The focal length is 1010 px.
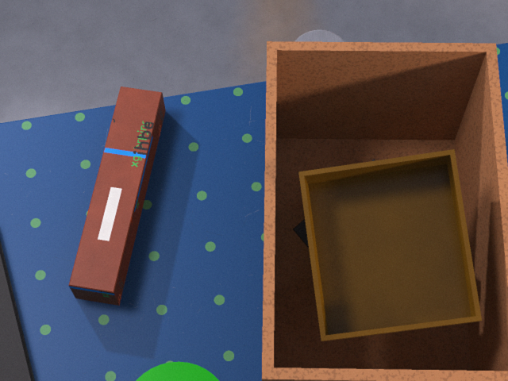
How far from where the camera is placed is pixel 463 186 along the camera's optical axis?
0.984 meters

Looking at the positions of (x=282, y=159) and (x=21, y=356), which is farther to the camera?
(x=282, y=159)

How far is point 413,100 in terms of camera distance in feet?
3.152

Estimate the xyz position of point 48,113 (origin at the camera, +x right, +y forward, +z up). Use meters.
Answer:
(-0.391, 1.934, 0.148)

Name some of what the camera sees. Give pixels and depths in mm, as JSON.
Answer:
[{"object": "box", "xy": [118, 197], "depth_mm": 972}]

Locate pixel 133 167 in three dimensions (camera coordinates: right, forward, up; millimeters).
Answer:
(-117, 986, 23)

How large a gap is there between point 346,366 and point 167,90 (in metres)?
1.103

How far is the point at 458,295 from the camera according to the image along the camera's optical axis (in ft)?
2.731

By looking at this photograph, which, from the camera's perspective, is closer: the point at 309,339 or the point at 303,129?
the point at 309,339

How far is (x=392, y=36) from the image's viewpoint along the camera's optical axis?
6.544ft

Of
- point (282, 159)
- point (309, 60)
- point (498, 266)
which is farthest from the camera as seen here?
point (282, 159)

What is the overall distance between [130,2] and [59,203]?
1096mm

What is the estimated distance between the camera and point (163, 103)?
3.408 ft

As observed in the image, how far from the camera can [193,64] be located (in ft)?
6.477

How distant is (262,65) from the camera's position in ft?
6.468

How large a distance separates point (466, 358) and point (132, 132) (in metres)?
0.387

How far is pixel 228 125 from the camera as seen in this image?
104.7 centimetres
